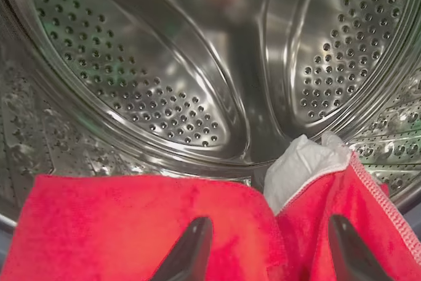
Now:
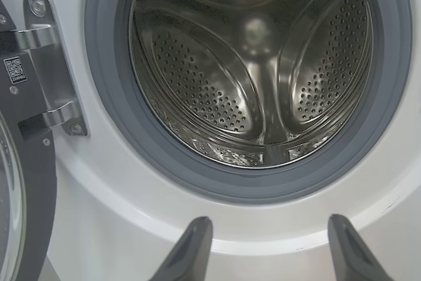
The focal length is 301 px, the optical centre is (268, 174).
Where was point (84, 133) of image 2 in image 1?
out of view
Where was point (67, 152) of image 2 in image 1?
out of view
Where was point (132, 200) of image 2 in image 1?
out of view
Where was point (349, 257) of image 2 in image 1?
on the gripper
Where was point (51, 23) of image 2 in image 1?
out of view
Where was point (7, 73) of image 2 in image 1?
out of view
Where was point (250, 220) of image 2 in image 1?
out of view
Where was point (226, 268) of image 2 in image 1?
out of view
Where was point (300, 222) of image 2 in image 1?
out of view
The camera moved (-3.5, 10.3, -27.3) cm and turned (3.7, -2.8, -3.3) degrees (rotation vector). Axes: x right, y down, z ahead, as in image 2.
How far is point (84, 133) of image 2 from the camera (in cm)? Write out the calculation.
Match in image 1: out of view, so can't triangulate
Depth by eye: about 34.2 cm
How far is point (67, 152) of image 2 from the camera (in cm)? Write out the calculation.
Match in image 1: out of view, so can't triangulate
Depth by eye: about 35.0 cm
